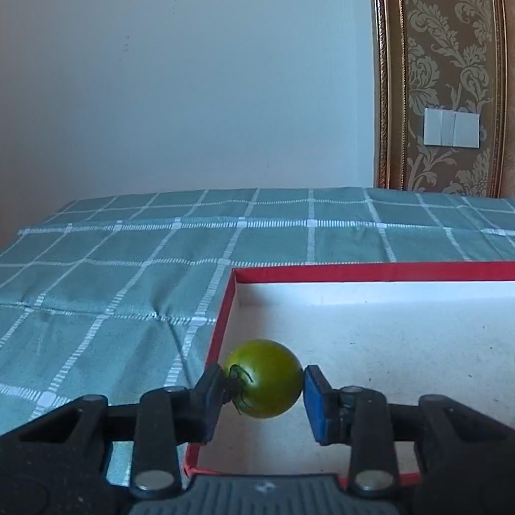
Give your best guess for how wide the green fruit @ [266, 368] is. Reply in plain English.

Close to 1 in.

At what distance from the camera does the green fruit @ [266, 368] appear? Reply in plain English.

Depth: 5 in.

